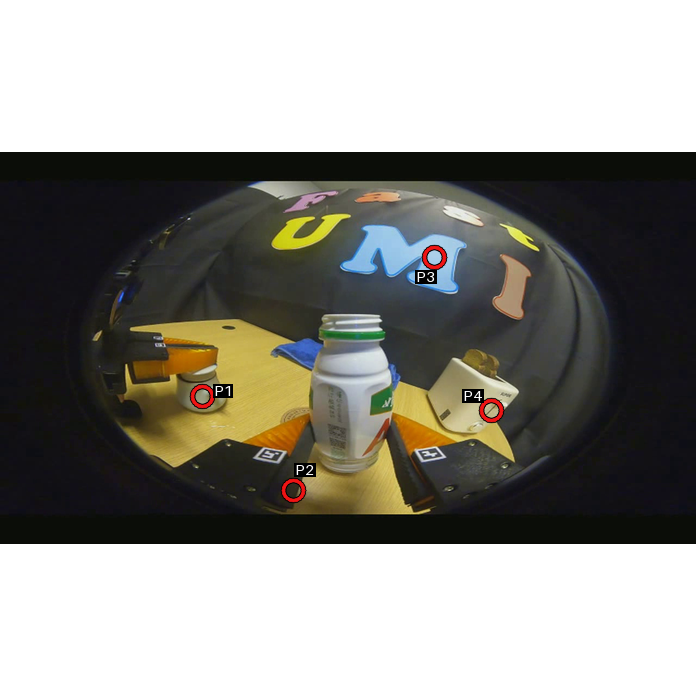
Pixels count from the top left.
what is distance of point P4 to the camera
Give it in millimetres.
230 mm
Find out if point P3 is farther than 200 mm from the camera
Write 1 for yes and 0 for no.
1
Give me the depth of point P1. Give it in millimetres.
154 mm
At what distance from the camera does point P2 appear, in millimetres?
70 mm
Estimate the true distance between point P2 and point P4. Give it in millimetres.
336 mm
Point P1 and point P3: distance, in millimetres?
618 mm
